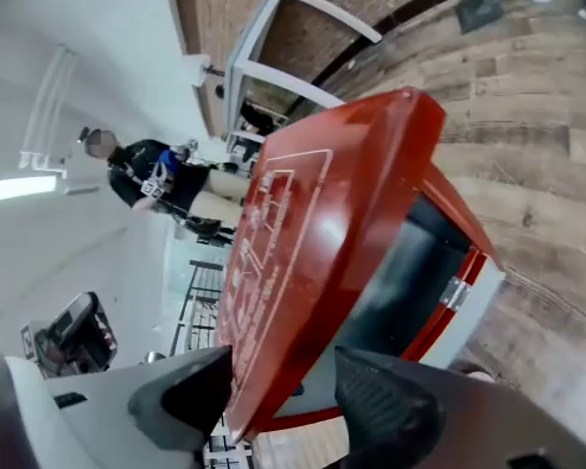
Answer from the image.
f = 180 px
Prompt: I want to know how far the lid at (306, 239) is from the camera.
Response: The camera is 0.105 metres from the lid at (306, 239).

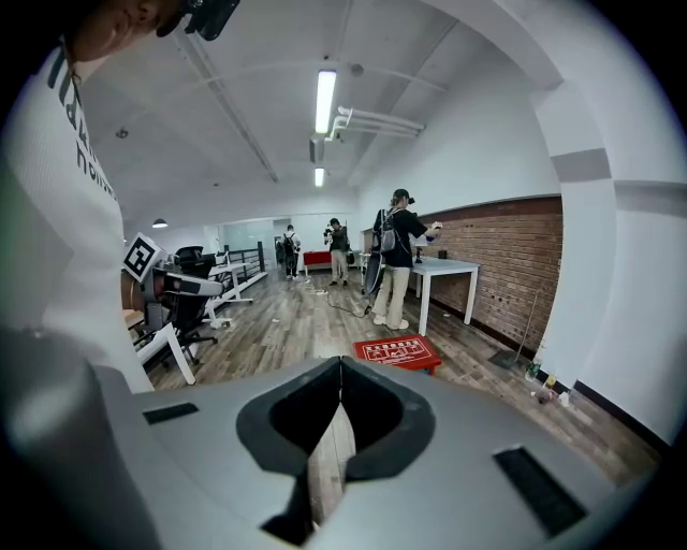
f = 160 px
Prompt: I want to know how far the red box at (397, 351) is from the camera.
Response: The camera is 0.669 metres from the red box at (397, 351).

